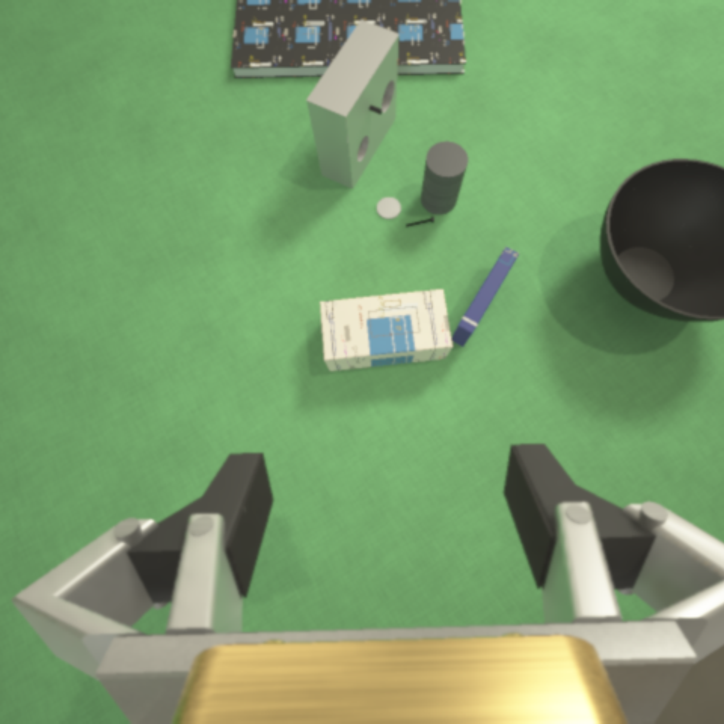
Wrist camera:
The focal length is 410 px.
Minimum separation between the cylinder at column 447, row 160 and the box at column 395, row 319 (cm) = 9.3
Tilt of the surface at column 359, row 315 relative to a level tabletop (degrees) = 0
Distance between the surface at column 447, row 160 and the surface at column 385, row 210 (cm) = 7.3
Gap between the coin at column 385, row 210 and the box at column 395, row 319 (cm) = 9.2
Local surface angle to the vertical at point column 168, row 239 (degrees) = 90
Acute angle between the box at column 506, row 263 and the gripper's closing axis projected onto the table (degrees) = 57
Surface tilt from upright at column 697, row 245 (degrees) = 39
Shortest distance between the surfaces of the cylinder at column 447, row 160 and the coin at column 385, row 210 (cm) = 2.0
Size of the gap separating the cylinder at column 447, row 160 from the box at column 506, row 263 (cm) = 6.9
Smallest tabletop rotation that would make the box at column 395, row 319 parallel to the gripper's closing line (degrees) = 4
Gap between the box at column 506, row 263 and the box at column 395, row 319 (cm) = 0.7
